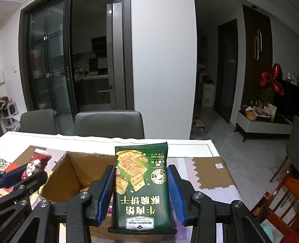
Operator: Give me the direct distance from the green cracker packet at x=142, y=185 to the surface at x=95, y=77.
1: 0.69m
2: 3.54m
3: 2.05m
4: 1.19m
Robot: 2
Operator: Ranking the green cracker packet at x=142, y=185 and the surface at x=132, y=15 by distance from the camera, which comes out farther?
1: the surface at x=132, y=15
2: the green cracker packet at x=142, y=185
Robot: 1
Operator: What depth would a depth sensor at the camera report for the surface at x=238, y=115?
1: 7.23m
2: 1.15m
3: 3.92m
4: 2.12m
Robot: 4
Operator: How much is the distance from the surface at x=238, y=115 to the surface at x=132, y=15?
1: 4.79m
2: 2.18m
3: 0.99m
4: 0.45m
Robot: 2
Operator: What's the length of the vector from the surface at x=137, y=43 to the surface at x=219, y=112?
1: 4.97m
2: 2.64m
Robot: 2
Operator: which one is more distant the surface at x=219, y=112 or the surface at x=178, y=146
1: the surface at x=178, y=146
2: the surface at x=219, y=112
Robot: 2
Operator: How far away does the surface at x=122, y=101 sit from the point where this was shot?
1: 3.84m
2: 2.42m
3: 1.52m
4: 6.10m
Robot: 3
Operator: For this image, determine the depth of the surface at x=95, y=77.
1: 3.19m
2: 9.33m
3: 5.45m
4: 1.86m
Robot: 1
